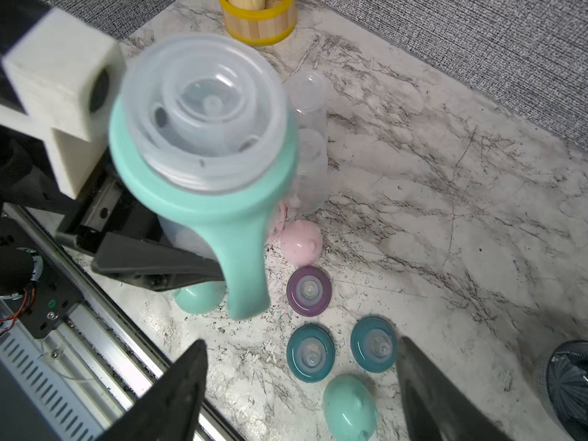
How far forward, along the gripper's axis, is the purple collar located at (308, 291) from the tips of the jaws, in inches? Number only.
8.4
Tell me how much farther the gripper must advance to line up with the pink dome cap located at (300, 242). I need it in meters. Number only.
0.240
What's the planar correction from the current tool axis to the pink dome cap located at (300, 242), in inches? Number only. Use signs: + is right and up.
(-0.2, -4.2)
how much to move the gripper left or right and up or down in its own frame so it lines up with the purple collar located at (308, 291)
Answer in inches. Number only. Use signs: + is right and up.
(0.2, -6.6)
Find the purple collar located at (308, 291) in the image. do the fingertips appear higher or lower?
lower
